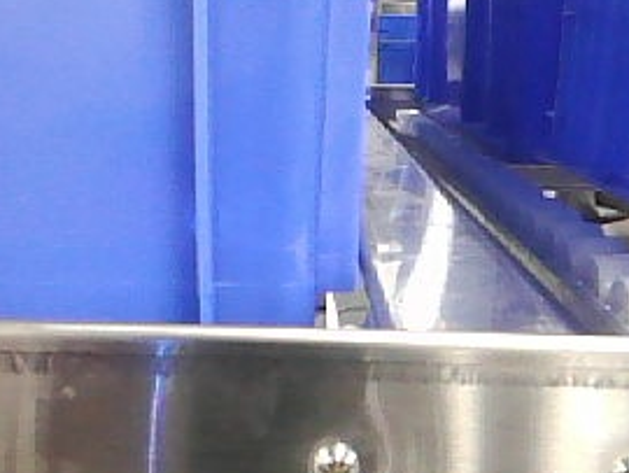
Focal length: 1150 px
- camera depth of pixel (x=283, y=124): 26 cm
- depth to pixel (x=506, y=47): 69 cm
- range to pixel (x=276, y=408): 24 cm
- depth to pixel (x=287, y=346): 24 cm
- pixel (x=506, y=47) → pixel (x=283, y=124) length: 46 cm
- distance pixel (x=287, y=346) to pixel (x=131, y=322): 3 cm
- true distance pixel (x=24, y=346) to pixel (x=133, y=443): 3 cm
